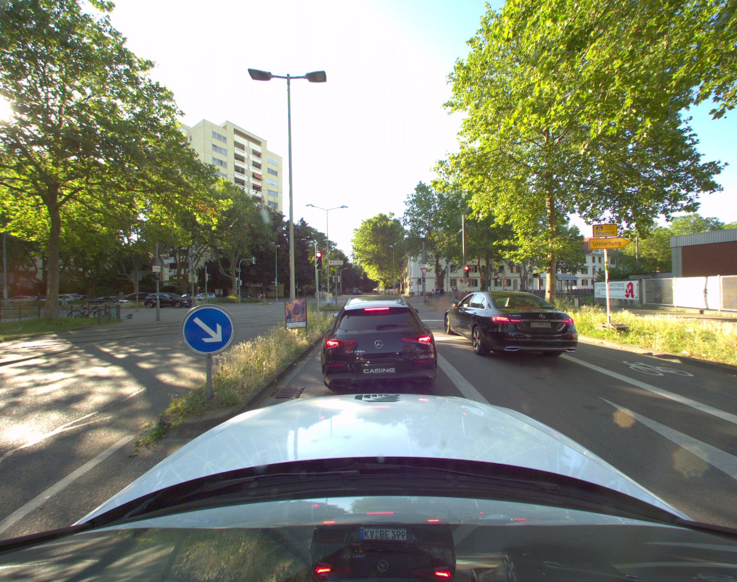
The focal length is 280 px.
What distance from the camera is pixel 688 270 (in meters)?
19.9

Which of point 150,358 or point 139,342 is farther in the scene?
point 139,342

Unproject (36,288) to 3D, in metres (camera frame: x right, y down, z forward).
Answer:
(-86.25, -0.20, 70.48)

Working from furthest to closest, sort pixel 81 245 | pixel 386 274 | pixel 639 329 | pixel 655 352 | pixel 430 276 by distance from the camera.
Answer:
pixel 386 274, pixel 430 276, pixel 81 245, pixel 639 329, pixel 655 352

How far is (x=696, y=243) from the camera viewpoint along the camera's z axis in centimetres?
1952

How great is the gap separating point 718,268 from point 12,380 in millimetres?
33333

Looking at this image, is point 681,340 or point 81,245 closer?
point 681,340

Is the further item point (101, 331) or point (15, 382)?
point (101, 331)

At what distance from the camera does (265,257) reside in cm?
5383

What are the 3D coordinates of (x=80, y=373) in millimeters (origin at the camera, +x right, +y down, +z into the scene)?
(-6037, 1714, 5679)

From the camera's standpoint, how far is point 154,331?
11.9 m

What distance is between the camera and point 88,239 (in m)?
17.8

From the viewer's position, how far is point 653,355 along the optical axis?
6204mm

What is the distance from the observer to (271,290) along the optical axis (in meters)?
64.3

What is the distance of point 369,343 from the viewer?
3.67 m

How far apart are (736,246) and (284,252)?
185ft

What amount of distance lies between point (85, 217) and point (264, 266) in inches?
1493

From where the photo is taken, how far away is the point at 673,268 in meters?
20.5

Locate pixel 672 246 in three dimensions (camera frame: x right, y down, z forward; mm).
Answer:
(22293, -3144, 20542)

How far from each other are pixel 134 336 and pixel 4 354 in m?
3.01

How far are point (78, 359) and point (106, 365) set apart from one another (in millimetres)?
1495

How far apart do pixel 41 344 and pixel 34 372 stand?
491 cm

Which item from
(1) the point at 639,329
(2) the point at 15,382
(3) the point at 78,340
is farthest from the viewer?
(3) the point at 78,340
